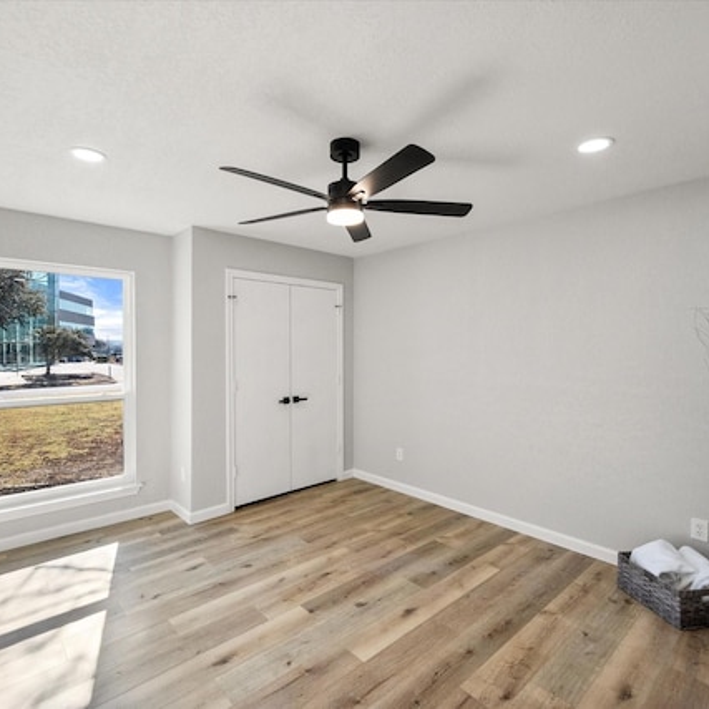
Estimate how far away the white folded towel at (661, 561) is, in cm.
246.3
